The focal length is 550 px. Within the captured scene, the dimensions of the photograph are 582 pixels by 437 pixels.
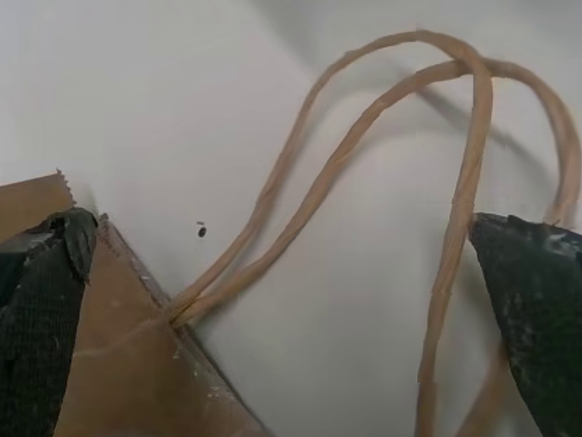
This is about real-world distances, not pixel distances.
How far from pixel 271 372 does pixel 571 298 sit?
0.071 metres

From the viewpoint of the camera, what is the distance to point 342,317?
128mm

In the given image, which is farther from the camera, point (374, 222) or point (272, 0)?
point (272, 0)

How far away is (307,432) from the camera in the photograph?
0.120 metres

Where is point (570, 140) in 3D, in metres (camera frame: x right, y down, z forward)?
(0.060, -0.017, 0.123)

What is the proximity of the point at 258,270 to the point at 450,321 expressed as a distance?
4.8cm

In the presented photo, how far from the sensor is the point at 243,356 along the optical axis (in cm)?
13.3

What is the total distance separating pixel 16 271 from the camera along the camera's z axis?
71 millimetres

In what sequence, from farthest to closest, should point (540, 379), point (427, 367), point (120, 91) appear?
point (120, 91) > point (427, 367) > point (540, 379)

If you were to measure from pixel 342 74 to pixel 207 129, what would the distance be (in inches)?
1.79

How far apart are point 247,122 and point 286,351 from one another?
70mm

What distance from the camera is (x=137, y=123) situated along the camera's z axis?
0.187 metres

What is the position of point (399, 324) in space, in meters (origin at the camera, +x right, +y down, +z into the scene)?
(0.023, 0.023, 0.122)

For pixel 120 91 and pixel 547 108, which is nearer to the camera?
pixel 547 108

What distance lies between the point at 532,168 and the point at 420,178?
0.024m

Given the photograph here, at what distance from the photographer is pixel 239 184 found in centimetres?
15.6

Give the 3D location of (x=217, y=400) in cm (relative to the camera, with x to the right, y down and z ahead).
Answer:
(-1.6, 4.0, 12.2)

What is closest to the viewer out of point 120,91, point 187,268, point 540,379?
point 540,379

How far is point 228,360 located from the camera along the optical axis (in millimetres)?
134

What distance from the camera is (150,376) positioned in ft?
0.396

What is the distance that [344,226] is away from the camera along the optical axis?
137 mm

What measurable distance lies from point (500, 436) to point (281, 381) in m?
0.046

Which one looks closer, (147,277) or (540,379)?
(540,379)
